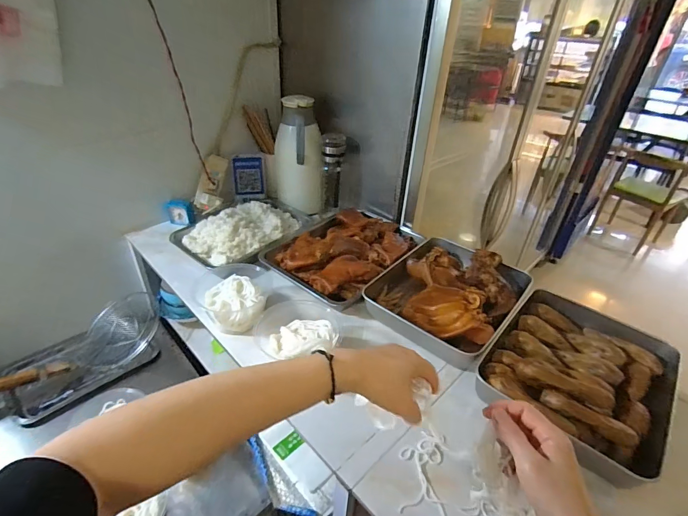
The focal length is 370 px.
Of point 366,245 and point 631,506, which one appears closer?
point 631,506

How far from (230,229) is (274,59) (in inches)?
19.19

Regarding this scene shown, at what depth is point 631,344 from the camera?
2.115 feet

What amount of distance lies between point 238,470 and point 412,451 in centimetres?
40.1

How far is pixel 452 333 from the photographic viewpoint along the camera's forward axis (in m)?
0.670

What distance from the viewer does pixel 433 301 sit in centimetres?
73.2

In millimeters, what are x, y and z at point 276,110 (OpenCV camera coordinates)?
(-187, -412, 1035)

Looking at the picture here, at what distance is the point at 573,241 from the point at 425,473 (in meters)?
2.553

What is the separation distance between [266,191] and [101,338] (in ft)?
1.899

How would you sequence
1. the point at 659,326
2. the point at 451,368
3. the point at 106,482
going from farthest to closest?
the point at 659,326, the point at 451,368, the point at 106,482

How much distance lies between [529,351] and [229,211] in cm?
70.1

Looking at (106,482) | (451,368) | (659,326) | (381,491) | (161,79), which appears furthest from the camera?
(659,326)

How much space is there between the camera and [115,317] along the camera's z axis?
0.978 meters

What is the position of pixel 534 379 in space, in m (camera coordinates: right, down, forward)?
(0.287, 0.183, 0.561)

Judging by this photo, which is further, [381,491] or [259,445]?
[259,445]

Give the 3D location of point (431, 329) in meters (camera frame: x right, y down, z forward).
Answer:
(0.162, 0.134, 0.691)

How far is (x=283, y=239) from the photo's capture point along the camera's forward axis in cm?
87.5

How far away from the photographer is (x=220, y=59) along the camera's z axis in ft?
2.899

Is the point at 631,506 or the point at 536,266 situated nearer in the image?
the point at 631,506

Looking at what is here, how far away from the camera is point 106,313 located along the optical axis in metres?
0.976

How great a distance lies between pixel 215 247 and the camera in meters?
0.821

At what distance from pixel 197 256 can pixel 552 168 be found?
161.3 centimetres

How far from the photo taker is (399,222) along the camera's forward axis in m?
0.944
